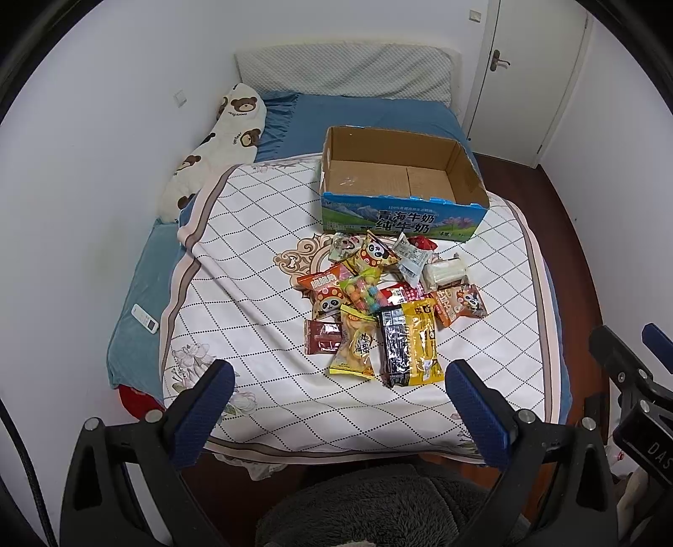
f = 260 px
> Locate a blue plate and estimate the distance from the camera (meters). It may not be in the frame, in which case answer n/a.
n/a
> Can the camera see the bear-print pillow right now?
Yes.
